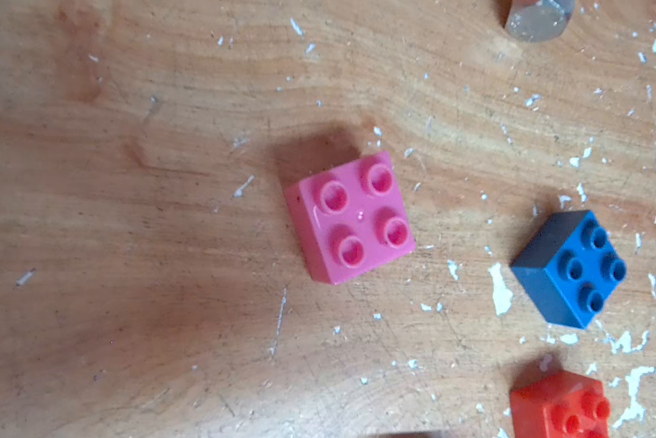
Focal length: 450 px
The pink brick @ (346,206) — how wide is it in reality? I need it in cm. -> about 3.5 centimeters
Next, the distance between the pink brick @ (346,206) and the bolt @ (543,7). I need it in cm. -> about 10.6 centimeters
